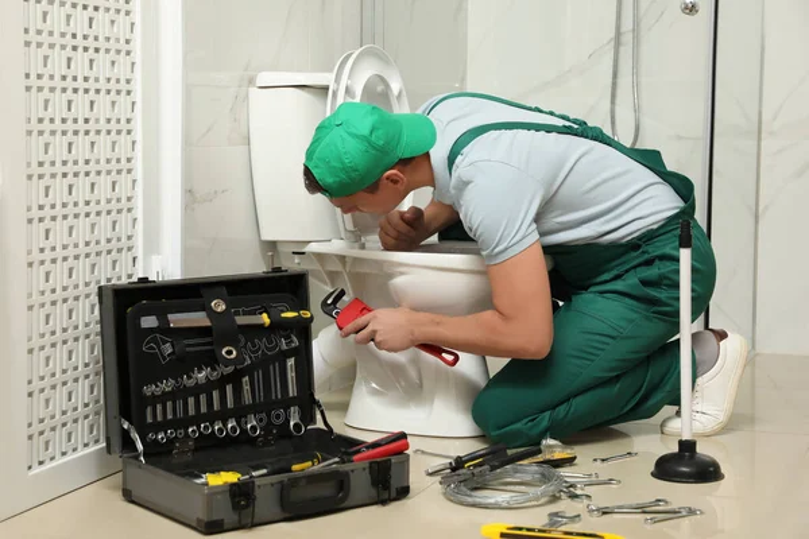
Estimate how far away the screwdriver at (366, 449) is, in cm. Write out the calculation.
Edge pixels: (310, 468), (408, 439)
True size across the view ≈ 18.3 cm
Size in pixels = √((408 − 310)² + (468 − 439)²) = 102 px
Focal length ≈ 1980 px
Depth = focal length × true size / size in pixels = 1980 × 18.3 / 102 = 355.2 cm
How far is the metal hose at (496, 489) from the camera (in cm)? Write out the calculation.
Edge pixels: (443, 496), (564, 479)
True size across the view ≈ 22.0 cm
Size in pixels = √((564 − 443)² + (496 − 479)²) = 122 px
Depth = focal length × true size / size in pixels = 1980 × 22.0 / 122 = 357.0 cm
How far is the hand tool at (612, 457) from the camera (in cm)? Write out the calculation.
Edge pixels: (593, 461), (638, 453)
True size across the view ≈ 8.7 cm
Size in pixels = √((638 − 593)² + (461 − 453)²) = 46 px
Depth = focal length × true size / size in pixels = 1980 × 8.7 / 46 = 374.5 cm
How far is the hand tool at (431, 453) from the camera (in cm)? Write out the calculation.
Edge pixels: (413, 450), (453, 458)
True size across the view ≈ 7.9 cm
Size in pixels = √((453 − 413)² + (458 − 450)²) = 41 px
Depth = focal length × true size / size in pixels = 1980 × 7.9 / 41 = 381.5 cm
